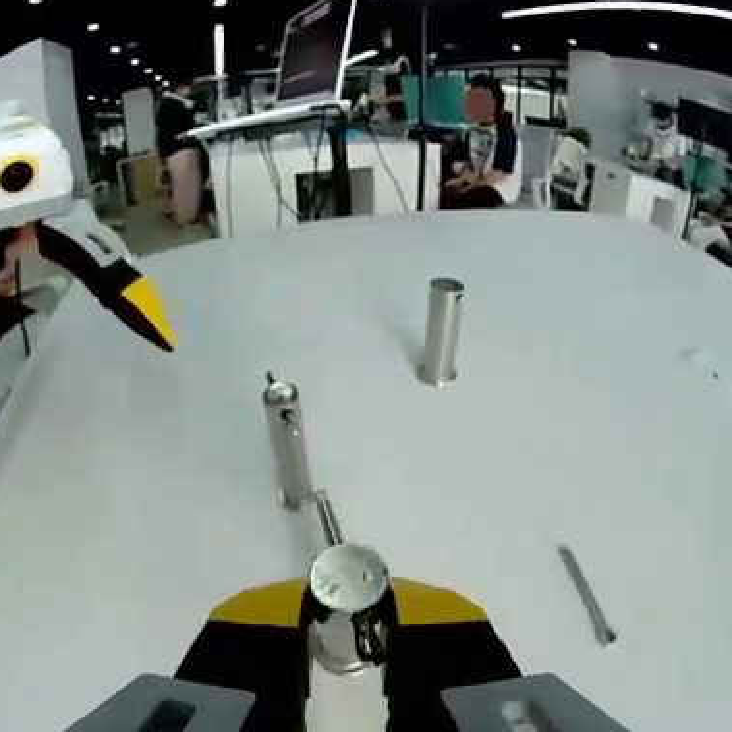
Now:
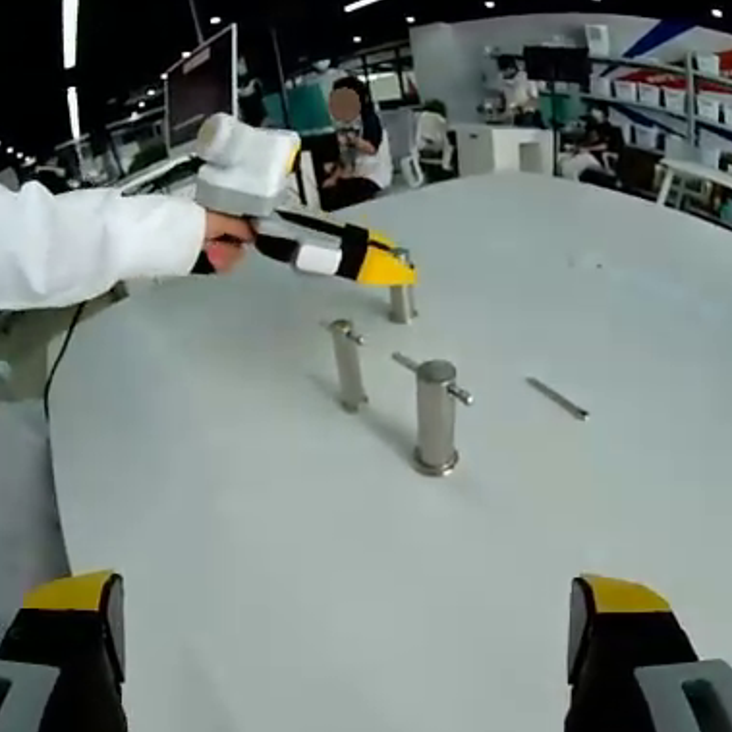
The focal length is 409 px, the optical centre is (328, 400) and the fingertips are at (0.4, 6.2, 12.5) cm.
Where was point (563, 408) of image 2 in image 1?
[588, 616]
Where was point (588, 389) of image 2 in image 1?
[627, 592]
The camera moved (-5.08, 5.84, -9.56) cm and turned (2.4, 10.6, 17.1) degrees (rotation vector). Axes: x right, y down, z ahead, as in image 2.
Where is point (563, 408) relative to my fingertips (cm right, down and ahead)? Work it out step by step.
Same point in image 1: (588, 616)
Lens distortion: too large to triangulate
Depth ≈ 24.0 cm
Right of the camera ≈ 15.6 cm
Down from the camera ≈ 0.6 cm
Offset = (right, down, depth) - fingertips = (15.6, 0.6, 24.0) - (0.4, 6.2, 12.5) = (15.2, -5.6, 11.5) cm
Is that point where the fingertips would close? no
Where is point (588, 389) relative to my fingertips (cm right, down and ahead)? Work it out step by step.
Same point in image 1: (627, 592)
Lens distortion: too large to triangulate
Depth ≈ 24.9 cm
Right of the camera ≈ 18.5 cm
Down from the camera ≈ -0.8 cm
Offset = (right, down, depth) - fingertips = (18.5, -0.8, 24.9) - (0.4, 6.2, 12.5) = (18.1, -7.0, 12.4) cm
Is that point where the fingertips would close? no
